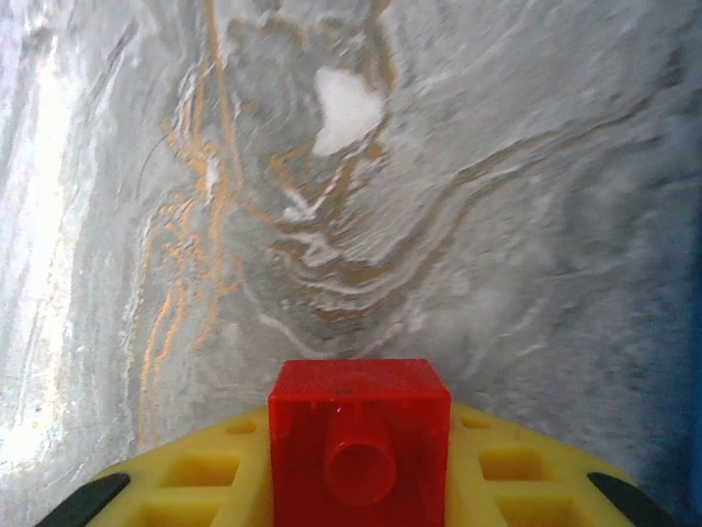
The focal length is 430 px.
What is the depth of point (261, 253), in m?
0.11
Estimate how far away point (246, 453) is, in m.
0.07
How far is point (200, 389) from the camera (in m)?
0.11
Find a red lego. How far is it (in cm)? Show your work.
Location: (359, 427)
Endpoints: (271, 443), (446, 443)
Size in the image = 446 - 271 = 175 px
Actual size ~ 3.0 cm
Distance = focal length * actual size / size in the image = 430 * 3.0 / 175 = 7.4 cm
